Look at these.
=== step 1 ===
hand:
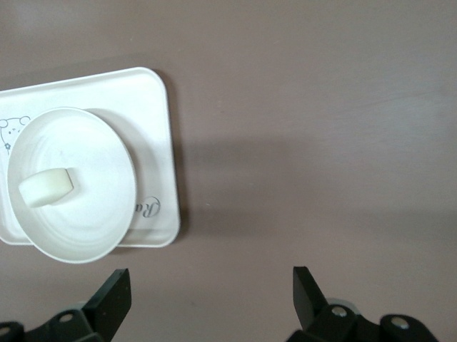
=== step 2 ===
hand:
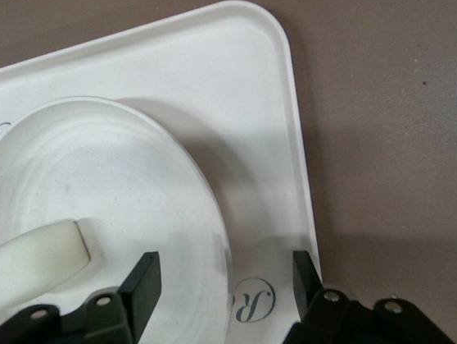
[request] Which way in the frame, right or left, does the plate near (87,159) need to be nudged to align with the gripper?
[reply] right
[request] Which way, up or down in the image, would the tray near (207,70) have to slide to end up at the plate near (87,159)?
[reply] down
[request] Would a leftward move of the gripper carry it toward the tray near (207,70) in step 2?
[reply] Yes
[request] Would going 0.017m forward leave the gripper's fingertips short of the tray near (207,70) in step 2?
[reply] Yes
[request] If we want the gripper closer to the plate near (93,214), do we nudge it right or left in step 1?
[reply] left
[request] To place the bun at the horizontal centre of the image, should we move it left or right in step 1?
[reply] right
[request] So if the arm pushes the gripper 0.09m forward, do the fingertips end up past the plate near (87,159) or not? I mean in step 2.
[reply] Yes
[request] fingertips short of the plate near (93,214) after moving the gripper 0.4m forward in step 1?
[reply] No
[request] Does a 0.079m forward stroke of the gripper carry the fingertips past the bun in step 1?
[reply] No
